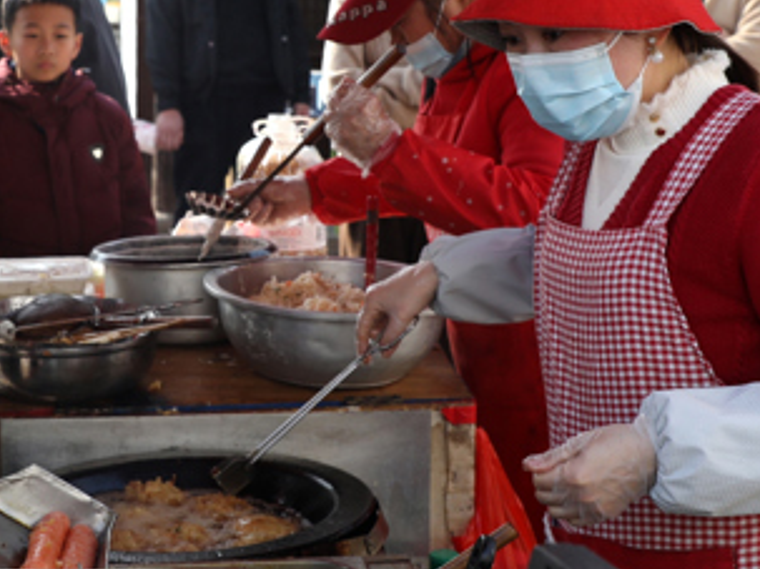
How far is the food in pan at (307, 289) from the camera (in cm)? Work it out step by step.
Edge pixels: (251, 296), (361, 310)
Physical span ~ 23.8 cm
Span in pixels = sqrt((361 - 251)**2 + (310 - 296)**2) = 111 px
Focal length ~ 1390 px
Depth = focal length * physical span / span in pixels = 1390 * 23.8 / 111 = 298.0 cm
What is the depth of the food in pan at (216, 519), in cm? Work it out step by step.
Edge pixels: (115, 517), (299, 518)
Physical span ~ 30.8 cm
Span in pixels = sqrt((299 - 115)**2 + (518 - 517)**2) = 184 px
Depth = focal length * physical span / span in pixels = 1390 * 30.8 / 184 = 232.7 cm
